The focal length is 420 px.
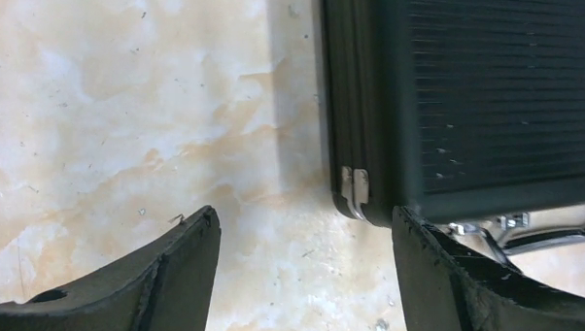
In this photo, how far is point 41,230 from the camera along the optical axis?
181 mm

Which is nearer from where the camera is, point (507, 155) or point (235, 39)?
point (507, 155)

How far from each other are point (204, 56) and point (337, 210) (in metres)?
0.103

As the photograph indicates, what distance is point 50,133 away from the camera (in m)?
0.183

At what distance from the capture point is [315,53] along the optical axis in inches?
8.68

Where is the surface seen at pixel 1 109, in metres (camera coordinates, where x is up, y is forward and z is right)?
(0.024, 0.177, -0.121)

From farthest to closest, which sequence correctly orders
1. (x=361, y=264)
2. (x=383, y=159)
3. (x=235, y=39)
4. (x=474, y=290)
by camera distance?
1. (x=361, y=264)
2. (x=235, y=39)
3. (x=383, y=159)
4. (x=474, y=290)

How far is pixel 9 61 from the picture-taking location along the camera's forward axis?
178 mm

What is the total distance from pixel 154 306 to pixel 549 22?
204 millimetres

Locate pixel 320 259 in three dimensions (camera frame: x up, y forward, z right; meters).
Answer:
(-0.049, 0.221, 0.015)

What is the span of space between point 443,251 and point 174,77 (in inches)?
5.85

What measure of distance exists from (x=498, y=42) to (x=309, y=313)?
159 millimetres

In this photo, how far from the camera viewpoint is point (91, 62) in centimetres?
18.8

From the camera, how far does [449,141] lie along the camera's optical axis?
6.71 inches

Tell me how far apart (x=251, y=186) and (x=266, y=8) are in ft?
0.298

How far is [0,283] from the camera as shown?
0.579 ft

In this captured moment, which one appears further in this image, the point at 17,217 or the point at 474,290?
the point at 17,217

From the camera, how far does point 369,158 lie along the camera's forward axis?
0.571 ft

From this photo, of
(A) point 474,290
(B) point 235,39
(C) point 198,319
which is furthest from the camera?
(B) point 235,39

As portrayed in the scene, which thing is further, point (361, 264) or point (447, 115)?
point (361, 264)

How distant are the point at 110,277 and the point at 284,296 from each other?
140 millimetres

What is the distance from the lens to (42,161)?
0.596ft

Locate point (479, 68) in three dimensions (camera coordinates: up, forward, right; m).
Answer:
(0.042, 0.176, 0.080)
